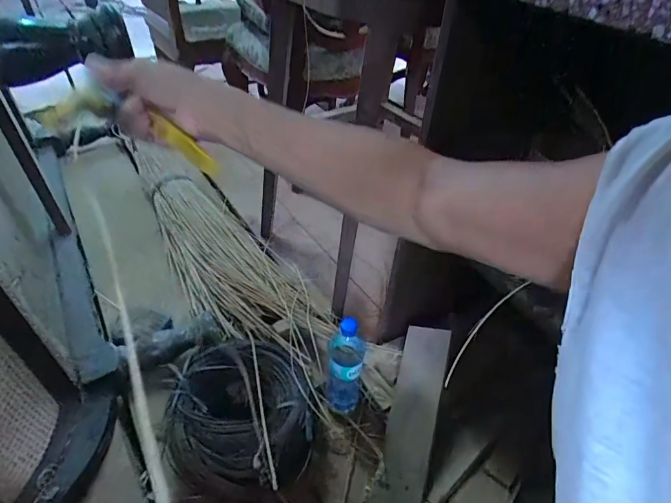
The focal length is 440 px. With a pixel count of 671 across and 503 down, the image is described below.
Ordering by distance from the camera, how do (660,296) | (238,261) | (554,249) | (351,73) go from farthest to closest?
(351,73)
(238,261)
(554,249)
(660,296)

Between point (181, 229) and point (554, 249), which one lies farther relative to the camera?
point (181, 229)

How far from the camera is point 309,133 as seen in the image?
1.316ft

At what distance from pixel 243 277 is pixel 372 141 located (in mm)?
790

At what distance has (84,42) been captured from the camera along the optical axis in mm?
584

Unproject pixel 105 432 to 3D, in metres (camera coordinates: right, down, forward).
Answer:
(-0.469, 0.369, 0.904)

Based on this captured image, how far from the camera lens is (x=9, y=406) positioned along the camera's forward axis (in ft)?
2.57

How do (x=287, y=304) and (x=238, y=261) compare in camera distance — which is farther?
(x=238, y=261)

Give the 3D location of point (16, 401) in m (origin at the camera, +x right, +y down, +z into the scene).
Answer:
(-0.573, 0.269, 0.797)

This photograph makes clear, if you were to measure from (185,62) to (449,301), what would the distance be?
54.76 inches

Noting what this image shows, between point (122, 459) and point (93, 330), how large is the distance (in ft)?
1.28

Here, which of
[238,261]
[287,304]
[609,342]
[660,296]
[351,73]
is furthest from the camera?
[351,73]

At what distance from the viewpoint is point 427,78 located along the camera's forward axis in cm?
216.0

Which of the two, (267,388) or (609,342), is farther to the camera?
(267,388)

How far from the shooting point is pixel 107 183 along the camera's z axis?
58.73 inches

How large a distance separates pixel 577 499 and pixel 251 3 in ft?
4.60

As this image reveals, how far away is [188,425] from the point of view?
0.79 meters

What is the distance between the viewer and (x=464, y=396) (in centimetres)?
90.3

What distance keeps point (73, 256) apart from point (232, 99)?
1077 mm

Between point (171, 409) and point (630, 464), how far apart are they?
0.76 metres

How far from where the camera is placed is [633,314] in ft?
0.71

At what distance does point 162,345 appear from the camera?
989 mm

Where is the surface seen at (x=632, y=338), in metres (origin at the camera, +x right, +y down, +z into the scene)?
(0.147, 0.043, 0.218)
